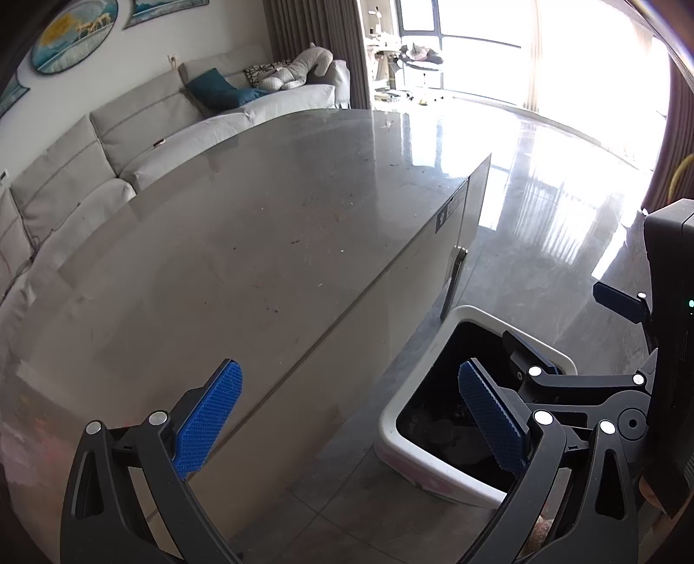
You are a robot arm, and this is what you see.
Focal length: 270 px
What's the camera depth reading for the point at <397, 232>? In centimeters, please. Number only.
24.8
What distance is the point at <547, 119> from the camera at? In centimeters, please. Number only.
215.0
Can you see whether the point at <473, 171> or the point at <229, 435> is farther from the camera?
point at <473, 171>
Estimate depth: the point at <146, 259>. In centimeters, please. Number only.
28.2
